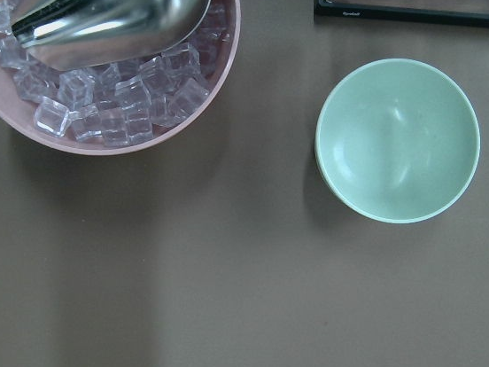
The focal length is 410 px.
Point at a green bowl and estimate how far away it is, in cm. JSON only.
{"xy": [397, 142], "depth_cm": 37.9}
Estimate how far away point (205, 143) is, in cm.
38.2
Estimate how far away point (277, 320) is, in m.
0.379
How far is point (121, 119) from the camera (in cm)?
32.7
